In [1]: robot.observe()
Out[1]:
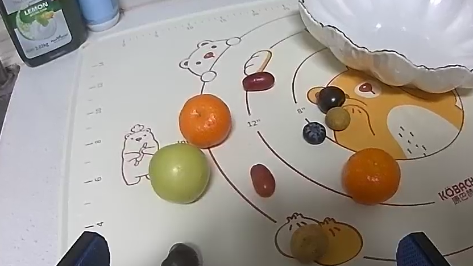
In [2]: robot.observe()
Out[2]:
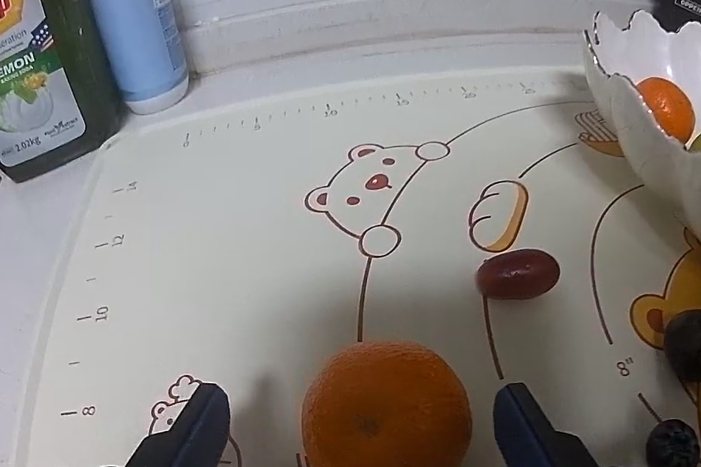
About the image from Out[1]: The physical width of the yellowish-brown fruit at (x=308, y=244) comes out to 2.8 cm.
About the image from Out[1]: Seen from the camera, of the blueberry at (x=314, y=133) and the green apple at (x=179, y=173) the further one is the blueberry.
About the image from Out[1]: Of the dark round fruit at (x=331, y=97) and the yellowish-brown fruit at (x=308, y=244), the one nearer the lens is the yellowish-brown fruit.
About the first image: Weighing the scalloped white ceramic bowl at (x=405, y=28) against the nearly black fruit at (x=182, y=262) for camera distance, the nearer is the nearly black fruit.
